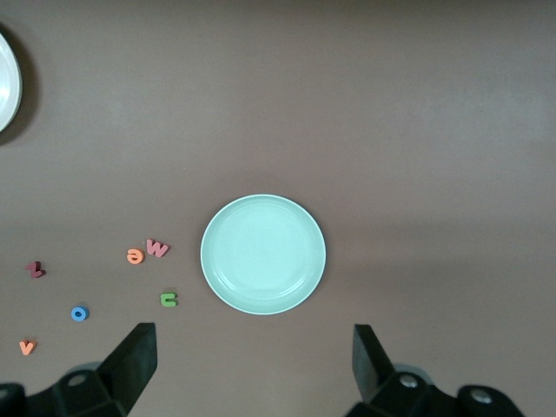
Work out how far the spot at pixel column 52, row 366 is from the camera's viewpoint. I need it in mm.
593

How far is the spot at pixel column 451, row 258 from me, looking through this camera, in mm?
562

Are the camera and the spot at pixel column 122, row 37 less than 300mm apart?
no

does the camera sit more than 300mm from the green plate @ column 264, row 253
yes

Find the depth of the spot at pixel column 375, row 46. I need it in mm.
511

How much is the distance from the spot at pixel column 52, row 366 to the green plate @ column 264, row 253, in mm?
434

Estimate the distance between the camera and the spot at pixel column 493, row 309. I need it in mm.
576

